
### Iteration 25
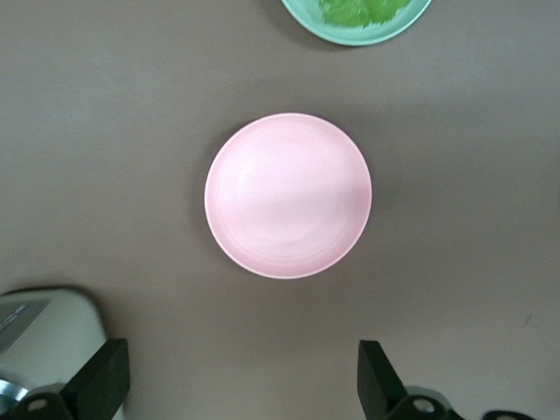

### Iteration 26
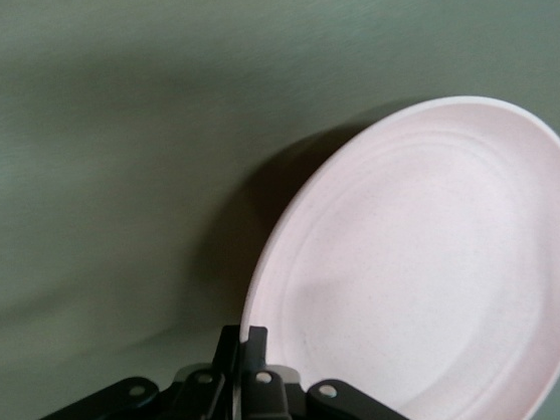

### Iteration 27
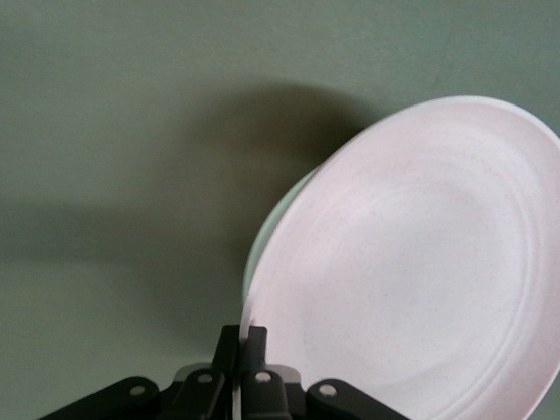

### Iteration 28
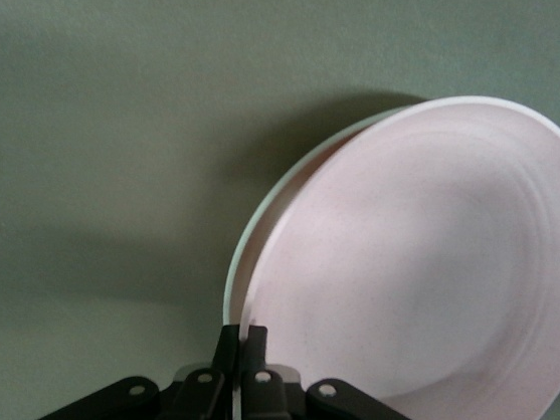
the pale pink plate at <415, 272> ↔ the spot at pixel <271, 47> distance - 0.132 m.
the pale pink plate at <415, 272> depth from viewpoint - 0.205 m.
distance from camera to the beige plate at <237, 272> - 0.178 m.
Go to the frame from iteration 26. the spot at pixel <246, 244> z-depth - 0.173 m.
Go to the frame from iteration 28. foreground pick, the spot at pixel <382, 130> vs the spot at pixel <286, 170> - The spot at pixel <382, 130>.
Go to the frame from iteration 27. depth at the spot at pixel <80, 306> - 0.252 m.
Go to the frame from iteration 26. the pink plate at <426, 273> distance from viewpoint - 0.204 m.
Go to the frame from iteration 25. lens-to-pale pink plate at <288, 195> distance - 0.486 m.
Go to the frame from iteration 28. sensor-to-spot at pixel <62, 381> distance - 0.210 m.
